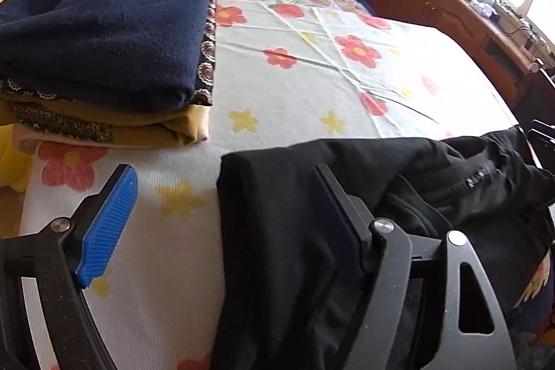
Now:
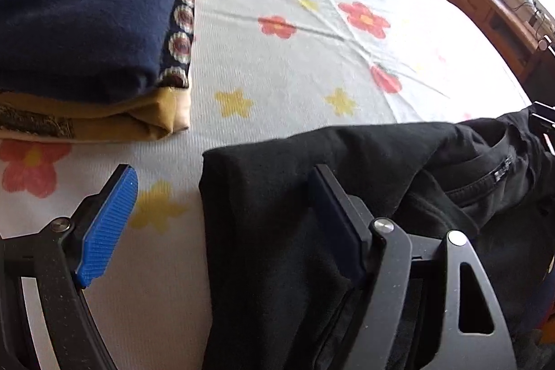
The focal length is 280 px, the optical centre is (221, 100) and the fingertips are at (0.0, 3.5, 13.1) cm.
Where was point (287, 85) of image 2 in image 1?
[288, 107]
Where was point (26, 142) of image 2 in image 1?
[65, 145]
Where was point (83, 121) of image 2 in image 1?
[122, 128]
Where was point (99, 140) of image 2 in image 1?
[131, 145]
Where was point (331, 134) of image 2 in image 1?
[322, 145]
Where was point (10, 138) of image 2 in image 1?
[50, 140]
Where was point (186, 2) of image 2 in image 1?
[210, 37]
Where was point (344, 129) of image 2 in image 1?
[333, 142]
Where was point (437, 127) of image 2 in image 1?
[414, 141]
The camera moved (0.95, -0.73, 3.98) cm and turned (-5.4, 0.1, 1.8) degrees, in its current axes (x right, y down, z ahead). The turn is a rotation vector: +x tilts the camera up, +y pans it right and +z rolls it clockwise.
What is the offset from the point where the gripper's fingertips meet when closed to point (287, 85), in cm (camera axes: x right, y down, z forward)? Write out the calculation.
Same point in image 1: (288, 107)
Lens distortion: small
Corrected for the turn = (288, 107) rotated by (5.4, -0.1, -1.8) degrees = (287, 78)
Disparity in y = 78 − 85 = -7 px, too small to triangulate
Depth by eye ≈ 19.8 cm
Right of the camera = (x − centre x) × depth ÷ focal length = (287 − 221) × 19.8 ÷ 280 = 4.7 cm
Down from the camera = (y − centre y) × depth ÷ focal length = (85 − 100) × 19.8 ÷ 280 = -1.1 cm
Offset = (right, down, depth) − fingertips = (4.7, -1.1, 19.8) − (0.0, 3.5, 13.1) = (4.7, -4.6, 6.7) cm
Would closing now pinch that exact spot? no
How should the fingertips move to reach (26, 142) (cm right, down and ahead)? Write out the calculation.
Same point in image 1: (65, 145)
Lens distortion: too large to triangulate
Depth by eye ≈ 14.8 cm
Right of the camera ≈ -12.7 cm
Down from the camera ≈ 2.8 cm
Offset = (right, down, depth) − fingertips = (-12.7, 2.8, 14.8) − (0.0, 3.5, 13.1) = (-12.7, -0.7, 1.7) cm
Would closing now pinch that exact spot? no
